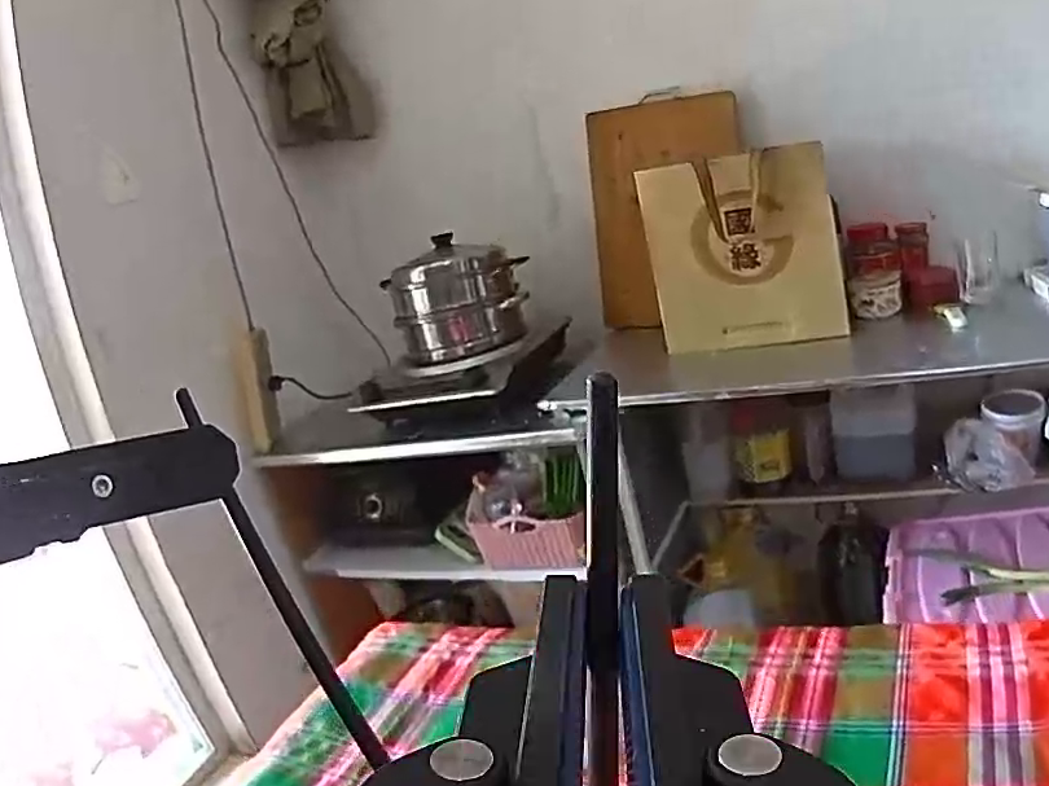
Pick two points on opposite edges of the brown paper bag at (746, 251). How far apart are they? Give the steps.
Physical size: about 30.3 cm
Opposite edges: (653, 267), (836, 236)
Apparent size = sqrt((836 - 653)^2 + (267 - 236)^2) = 186 px
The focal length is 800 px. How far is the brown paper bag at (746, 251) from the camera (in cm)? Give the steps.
Distance = focal length * physical size / apparent size = 800 * 30.3 / 186 = 130.3 cm
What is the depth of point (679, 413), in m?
1.500
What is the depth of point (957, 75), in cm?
127.5
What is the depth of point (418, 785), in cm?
7.2
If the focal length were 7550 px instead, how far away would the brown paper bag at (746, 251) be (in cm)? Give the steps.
Distance = focal length * physical size / apparent size = 7550 * 30.3 / 186 = 1229.9 cm
